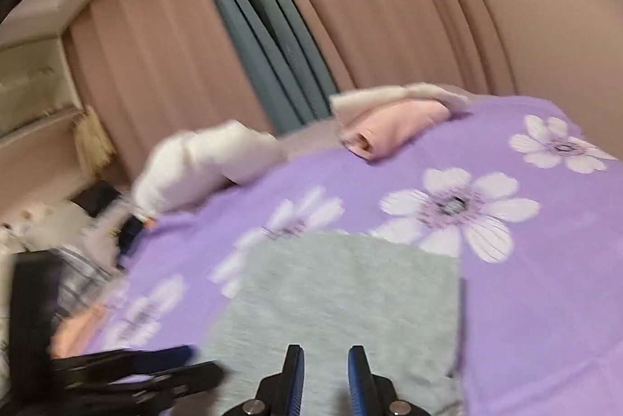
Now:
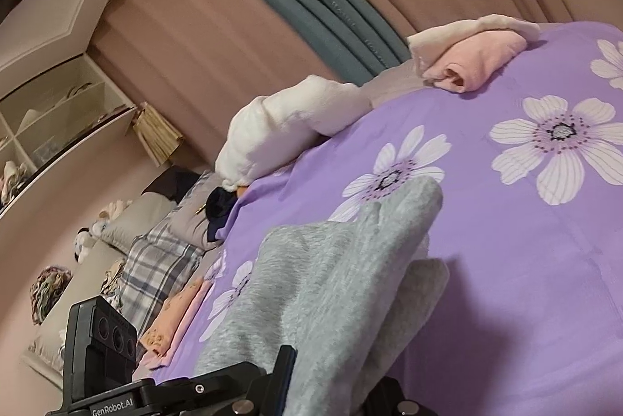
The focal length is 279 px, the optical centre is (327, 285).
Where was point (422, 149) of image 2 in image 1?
[317, 210]
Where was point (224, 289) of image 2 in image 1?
[121, 321]
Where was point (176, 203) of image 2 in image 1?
[94, 220]
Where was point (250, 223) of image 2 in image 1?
[154, 259]
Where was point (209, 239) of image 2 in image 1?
[116, 265]
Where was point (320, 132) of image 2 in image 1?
[230, 179]
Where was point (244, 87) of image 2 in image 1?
[182, 114]
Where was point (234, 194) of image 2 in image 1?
[144, 225]
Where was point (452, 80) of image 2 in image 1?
[362, 145]
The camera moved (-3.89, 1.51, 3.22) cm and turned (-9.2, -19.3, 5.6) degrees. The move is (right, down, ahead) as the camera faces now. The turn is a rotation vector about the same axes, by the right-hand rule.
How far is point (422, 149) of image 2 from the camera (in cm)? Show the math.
Match in image 1: (317, 210)
Lens distortion: too large to triangulate
Estimated depth ~ 40.5 cm
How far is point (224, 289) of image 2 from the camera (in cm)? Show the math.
Match in image 1: (121, 321)
Lens distortion: too large to triangulate
Estimated depth ~ 60.0 cm
